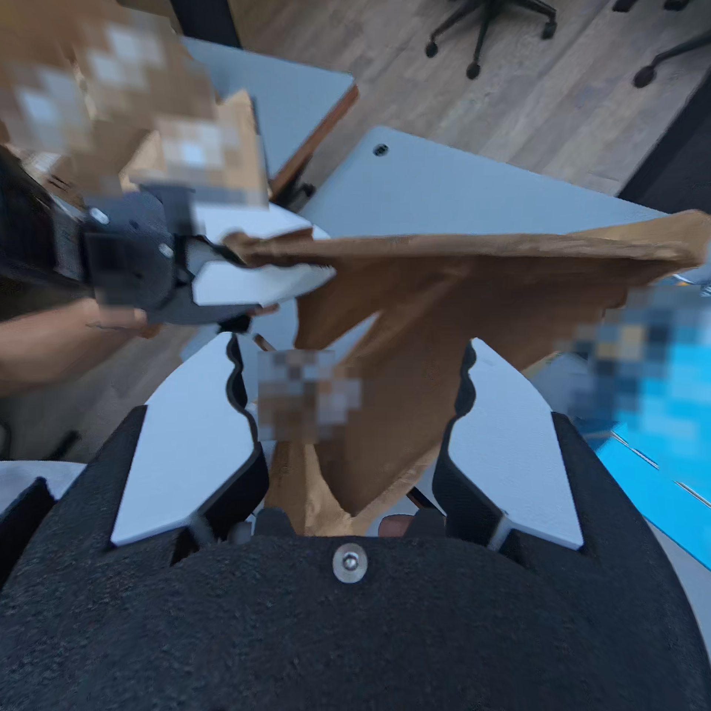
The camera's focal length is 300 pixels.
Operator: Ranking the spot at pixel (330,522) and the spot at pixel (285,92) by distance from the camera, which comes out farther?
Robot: The spot at pixel (285,92) is the more distant one.
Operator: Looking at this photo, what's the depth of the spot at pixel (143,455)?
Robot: Close to 69 millimeters.
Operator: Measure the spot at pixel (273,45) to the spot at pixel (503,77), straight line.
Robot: It's about 2130 millimeters.
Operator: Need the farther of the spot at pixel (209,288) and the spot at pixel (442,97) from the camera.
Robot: Farther: the spot at pixel (442,97)
